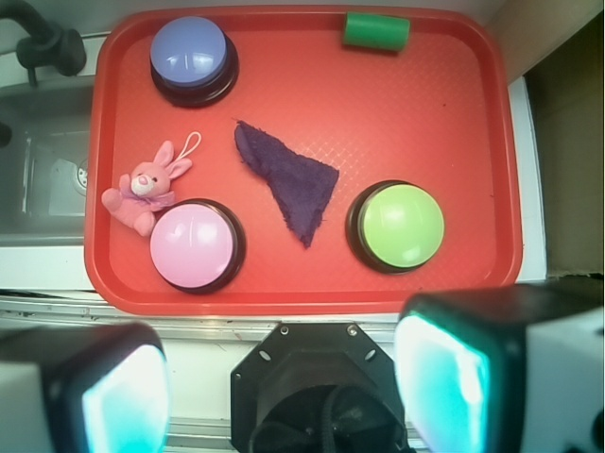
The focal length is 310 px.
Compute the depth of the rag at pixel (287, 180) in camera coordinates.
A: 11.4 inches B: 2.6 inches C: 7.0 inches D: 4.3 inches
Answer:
A
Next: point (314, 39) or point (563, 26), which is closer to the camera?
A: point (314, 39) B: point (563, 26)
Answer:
B
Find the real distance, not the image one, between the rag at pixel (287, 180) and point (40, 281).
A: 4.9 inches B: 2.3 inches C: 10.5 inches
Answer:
C
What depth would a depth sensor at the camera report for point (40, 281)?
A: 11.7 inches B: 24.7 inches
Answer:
A
